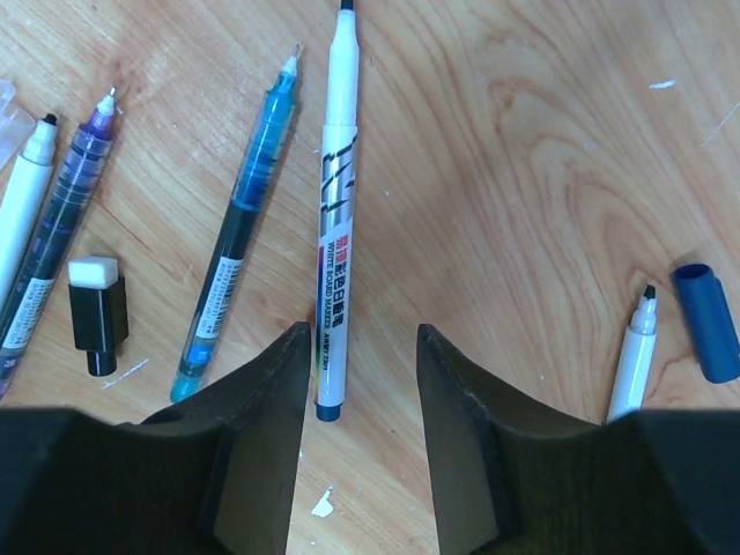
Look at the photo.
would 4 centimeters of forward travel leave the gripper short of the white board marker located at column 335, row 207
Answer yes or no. no
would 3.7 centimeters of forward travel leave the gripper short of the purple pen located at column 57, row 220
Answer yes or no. no
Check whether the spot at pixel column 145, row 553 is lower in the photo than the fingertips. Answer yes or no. yes
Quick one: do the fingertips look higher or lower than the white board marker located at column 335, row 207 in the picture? lower
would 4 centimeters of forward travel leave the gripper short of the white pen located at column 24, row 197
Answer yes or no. no
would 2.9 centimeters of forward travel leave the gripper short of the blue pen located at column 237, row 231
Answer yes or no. no
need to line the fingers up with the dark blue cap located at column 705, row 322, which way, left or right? right
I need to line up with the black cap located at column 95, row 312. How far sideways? left by 80 millimeters
